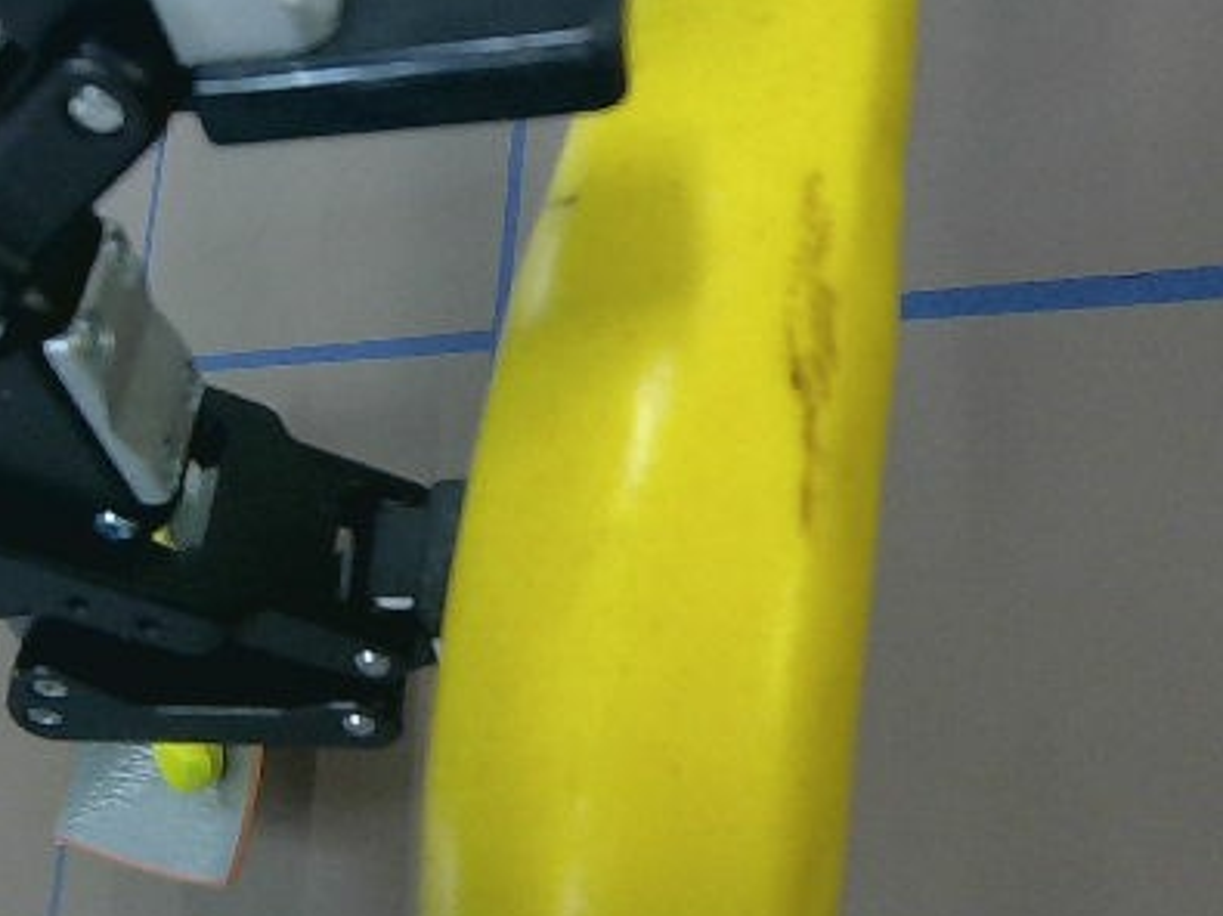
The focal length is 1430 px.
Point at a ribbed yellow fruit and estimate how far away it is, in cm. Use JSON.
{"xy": [664, 558], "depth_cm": 12.3}
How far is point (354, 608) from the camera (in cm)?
24.0
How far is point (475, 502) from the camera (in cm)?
13.8
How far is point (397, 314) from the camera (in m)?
0.741
